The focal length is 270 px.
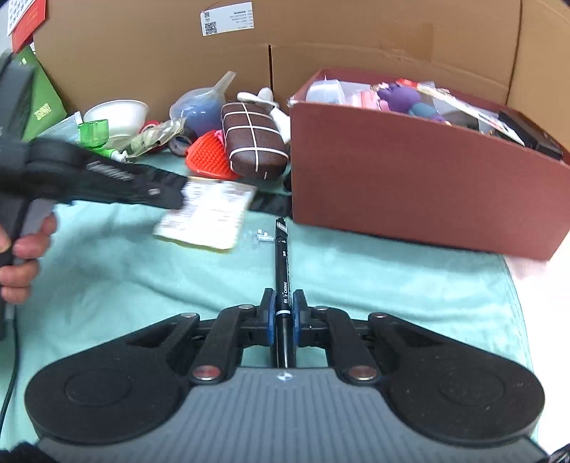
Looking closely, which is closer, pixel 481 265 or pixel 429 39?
pixel 481 265

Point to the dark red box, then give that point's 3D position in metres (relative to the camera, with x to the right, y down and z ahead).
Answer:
(410, 185), at (0.089, -0.036, 0.175)

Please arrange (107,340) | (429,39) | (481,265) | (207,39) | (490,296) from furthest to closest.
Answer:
(207,39)
(429,39)
(481,265)
(490,296)
(107,340)

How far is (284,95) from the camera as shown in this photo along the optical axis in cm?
33.0

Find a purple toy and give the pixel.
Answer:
(400, 95)

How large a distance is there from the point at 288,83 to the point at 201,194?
0.653 ft

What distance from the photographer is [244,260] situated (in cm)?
19.6

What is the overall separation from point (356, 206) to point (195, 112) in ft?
0.817

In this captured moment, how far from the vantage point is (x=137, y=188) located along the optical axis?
0.153 meters

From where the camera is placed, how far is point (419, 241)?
0.212 metres

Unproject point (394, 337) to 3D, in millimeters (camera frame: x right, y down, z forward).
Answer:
(33, 31, 73)

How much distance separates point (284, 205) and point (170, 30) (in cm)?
33.0

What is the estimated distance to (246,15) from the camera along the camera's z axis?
256 millimetres

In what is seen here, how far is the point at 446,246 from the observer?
0.207m

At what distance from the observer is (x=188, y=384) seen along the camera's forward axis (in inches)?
2.06

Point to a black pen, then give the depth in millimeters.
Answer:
[281,256], 179 millimeters

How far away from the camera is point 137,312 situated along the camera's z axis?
15.7 centimetres

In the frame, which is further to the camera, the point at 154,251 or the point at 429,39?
the point at 429,39

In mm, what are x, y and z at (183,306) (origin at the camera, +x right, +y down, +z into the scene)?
(-69, 48, 164)

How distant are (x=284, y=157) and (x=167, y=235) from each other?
132 mm
